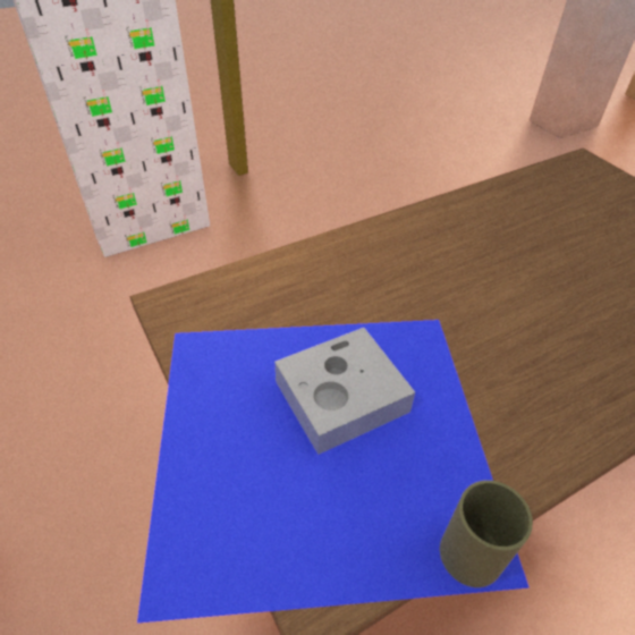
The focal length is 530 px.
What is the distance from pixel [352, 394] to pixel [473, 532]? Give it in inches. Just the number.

8.3

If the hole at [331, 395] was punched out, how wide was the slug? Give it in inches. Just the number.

1.8

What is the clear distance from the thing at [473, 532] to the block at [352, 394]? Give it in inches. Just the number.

5.9

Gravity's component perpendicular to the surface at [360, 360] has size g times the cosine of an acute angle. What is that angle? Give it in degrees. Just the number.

0

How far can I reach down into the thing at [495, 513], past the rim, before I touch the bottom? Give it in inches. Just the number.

3.9

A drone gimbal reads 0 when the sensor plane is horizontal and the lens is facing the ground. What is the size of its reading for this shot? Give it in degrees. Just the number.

44

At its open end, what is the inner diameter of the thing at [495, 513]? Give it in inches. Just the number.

2.5

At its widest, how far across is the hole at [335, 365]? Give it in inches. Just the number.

1.3

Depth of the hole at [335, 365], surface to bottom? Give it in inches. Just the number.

1.1

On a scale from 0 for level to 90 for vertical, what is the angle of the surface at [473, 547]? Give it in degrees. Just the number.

90

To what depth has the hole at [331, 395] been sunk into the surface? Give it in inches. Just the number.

0.6

